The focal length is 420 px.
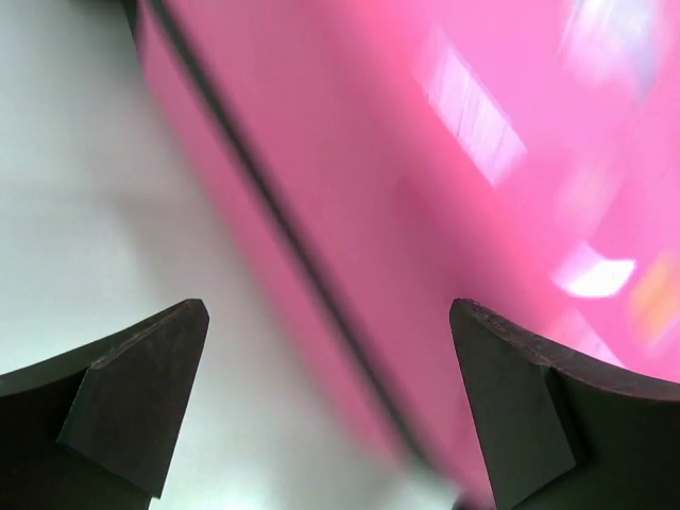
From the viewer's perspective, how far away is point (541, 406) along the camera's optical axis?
84mm

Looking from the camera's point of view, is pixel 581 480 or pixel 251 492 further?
pixel 251 492

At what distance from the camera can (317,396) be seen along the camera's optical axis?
12.32 inches

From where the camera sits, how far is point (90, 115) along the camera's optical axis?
266 millimetres

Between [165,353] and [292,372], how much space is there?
0.647 ft

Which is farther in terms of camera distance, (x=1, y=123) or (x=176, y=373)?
(x=1, y=123)

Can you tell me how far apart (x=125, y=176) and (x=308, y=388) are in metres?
0.195

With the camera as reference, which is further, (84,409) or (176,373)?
(176,373)

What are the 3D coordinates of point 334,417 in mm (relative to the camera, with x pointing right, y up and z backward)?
(-7, -119, -317)

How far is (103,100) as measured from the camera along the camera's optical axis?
10.71 inches

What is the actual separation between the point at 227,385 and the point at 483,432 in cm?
20.3

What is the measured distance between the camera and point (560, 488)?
3.08 inches

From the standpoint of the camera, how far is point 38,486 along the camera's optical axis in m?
0.071

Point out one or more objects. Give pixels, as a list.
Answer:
- blurred pink luggage (446, 180)

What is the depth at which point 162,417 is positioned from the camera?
115 mm

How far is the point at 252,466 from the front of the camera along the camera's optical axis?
278mm

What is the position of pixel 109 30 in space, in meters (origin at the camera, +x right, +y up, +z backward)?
(-0.160, 0.159, -0.283)

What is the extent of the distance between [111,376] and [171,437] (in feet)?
0.136
